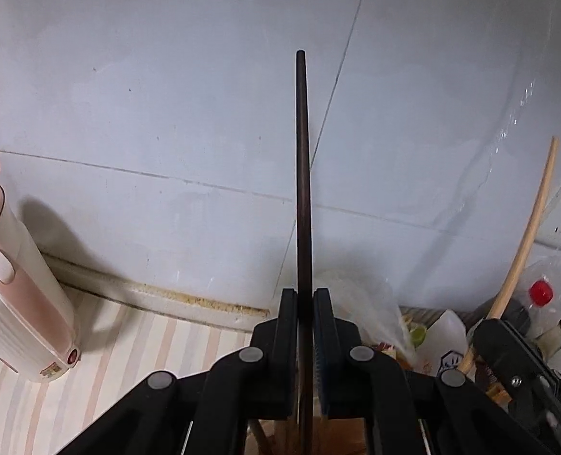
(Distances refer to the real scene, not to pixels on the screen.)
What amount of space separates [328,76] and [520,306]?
351 millimetres

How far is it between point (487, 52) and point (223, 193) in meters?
0.244

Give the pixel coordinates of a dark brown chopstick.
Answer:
(303, 181)

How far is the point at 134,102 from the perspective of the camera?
198 mm

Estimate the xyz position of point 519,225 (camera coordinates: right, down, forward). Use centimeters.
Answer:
(26.2, 0.0, 24.6)

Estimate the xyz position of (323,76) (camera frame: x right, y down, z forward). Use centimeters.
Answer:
(2.8, -10.1, 17.7)

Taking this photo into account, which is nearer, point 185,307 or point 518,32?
point 518,32

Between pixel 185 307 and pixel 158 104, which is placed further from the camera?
pixel 185 307

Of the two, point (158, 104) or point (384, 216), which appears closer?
point (158, 104)

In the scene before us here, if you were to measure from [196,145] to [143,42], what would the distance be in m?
0.095

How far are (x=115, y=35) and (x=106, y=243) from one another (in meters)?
0.247

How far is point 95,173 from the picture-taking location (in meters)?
0.249

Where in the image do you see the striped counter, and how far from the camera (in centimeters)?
(117, 373), 31.4 centimeters

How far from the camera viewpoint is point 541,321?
23.4 centimetres

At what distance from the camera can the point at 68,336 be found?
0.276 metres

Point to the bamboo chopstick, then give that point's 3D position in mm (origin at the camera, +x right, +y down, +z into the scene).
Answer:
[530,230], at (134, 3, 116)

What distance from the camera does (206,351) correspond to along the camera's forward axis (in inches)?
14.56

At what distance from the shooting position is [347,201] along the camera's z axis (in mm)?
249

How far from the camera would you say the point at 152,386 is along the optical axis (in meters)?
0.066

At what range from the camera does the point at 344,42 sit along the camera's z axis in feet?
0.522
